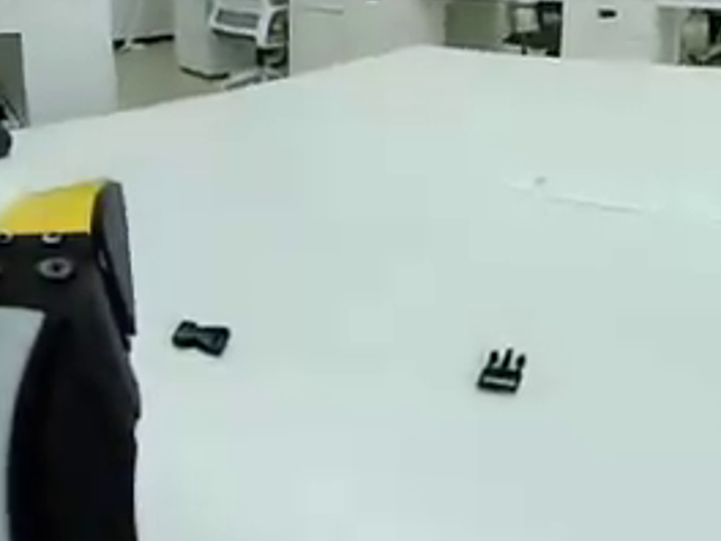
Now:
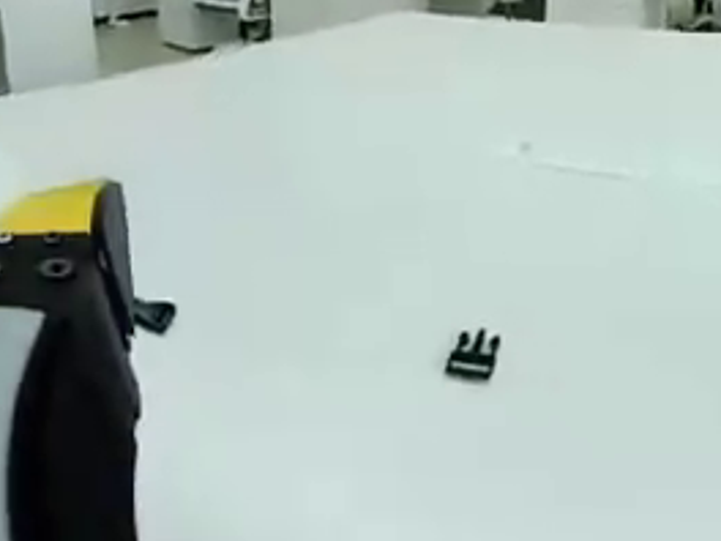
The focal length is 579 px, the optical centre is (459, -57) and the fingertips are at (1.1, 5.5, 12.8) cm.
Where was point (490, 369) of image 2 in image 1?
[517, 384]
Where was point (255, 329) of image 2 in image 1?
[294, 349]
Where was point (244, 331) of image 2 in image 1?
[274, 351]
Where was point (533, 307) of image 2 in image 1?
[551, 329]
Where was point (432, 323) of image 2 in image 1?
[454, 344]
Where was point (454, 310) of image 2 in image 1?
[475, 331]
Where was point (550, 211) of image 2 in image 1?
[566, 243]
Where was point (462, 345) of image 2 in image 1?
[493, 362]
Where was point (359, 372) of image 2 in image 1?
[392, 388]
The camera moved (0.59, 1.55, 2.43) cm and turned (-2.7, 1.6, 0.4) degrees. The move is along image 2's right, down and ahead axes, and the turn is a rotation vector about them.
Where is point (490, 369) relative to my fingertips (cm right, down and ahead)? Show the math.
Match in image 1: (517, 384)
Lens distortion: too large to triangulate
Depth by eye ≈ 19.3 cm
Right of the camera ≈ 1.3 cm
Down from the camera ≈ 17.8 cm
Offset = (right, down, depth) - fingertips = (1.3, 17.8, 19.3) - (1.1, 5.5, 12.8) = (0.2, 12.3, 6.5) cm
Would closing now pinch that exact spot? no
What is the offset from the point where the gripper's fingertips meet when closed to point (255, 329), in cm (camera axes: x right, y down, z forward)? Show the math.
Match in image 1: (294, 349)
Lens distortion: too large to triangulate
Depth by eye ≈ 21.2 cm
Right of the camera ≈ -9.5 cm
Down from the camera ≈ 17.9 cm
Offset = (right, down, depth) - fingertips = (-9.5, 17.9, 21.2) - (1.1, 5.5, 12.8) = (-10.6, 12.4, 8.4) cm
Would closing now pinch that exact spot? no
